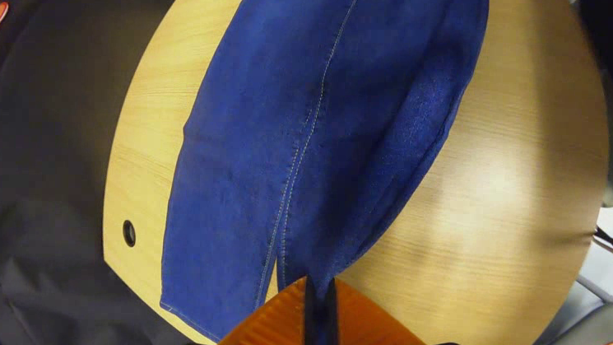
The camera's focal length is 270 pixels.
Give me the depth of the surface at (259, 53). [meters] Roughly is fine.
It's about 0.31m away.
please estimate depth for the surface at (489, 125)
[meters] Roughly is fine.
Looks like 0.20m.
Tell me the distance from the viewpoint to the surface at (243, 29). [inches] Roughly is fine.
Looks like 13in.
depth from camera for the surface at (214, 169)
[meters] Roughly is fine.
0.33m or so.
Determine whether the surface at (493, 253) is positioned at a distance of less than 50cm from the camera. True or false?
true
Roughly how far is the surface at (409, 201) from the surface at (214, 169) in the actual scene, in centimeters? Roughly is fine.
Roughly 24cm in a straight line.
